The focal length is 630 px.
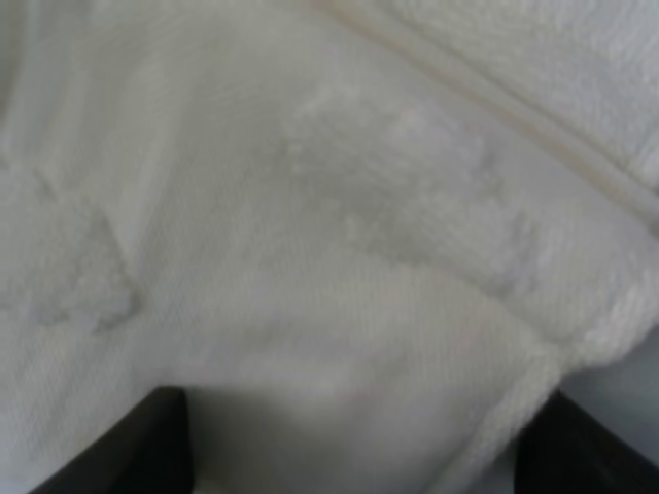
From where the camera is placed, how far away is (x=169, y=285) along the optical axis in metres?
0.110

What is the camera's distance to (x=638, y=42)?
88 millimetres

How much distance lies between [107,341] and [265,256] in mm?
36

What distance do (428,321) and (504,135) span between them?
3.1 cm

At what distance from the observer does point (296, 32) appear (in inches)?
3.64

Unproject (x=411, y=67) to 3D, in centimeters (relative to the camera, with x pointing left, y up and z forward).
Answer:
(-1.2, 2.7, 9.2)

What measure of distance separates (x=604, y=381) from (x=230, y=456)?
0.221ft

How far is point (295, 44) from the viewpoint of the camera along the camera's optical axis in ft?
0.304

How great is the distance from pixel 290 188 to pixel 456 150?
0.026 meters

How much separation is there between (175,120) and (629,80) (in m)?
0.068

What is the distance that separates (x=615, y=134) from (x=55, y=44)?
0.087m

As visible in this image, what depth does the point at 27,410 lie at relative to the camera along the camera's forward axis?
0.412ft

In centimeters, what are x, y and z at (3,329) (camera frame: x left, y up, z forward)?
(6.2, -1.5, 12.0)

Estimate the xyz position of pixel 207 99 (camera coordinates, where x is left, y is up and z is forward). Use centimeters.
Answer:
(1.9, 2.3, 9.8)

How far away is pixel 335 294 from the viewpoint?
0.340ft

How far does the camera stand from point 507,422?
0.104 meters

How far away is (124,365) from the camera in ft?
0.387

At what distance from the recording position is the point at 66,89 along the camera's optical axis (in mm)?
103
